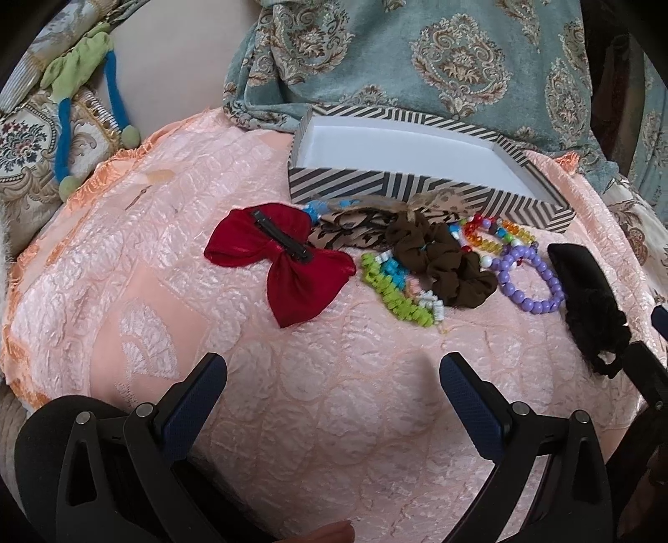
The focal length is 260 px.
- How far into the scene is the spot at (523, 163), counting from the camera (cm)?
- It's 28.1cm away.
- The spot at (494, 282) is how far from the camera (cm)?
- Close to 13.8cm.
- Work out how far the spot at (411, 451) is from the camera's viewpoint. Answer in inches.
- About 3.8in from the camera.
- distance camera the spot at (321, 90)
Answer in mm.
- 388mm, roughly.
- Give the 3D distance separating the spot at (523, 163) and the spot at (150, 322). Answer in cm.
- roughly 48.0cm
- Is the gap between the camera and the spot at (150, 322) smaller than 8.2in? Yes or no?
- Yes.
